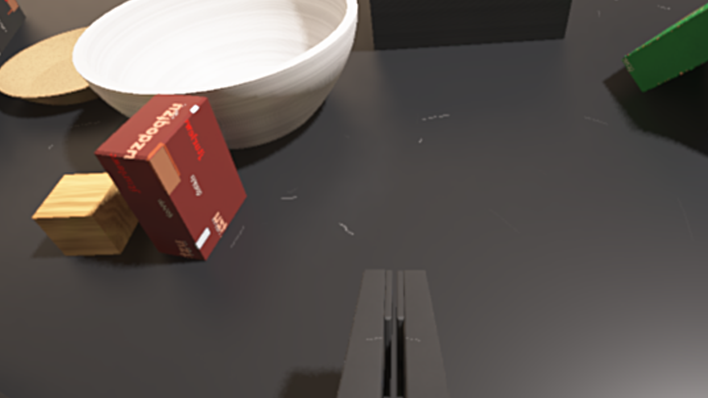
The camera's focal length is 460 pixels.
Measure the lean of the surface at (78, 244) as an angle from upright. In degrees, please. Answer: 0 deg
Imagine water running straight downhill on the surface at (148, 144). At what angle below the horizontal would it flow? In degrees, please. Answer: 1 deg
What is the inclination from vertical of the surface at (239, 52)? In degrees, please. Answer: 38 deg
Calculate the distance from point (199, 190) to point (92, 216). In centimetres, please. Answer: 4.0 centimetres
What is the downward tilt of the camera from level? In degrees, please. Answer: 45 deg
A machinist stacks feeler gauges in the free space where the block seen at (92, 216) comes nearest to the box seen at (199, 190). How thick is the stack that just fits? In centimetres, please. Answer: 1.6 centimetres
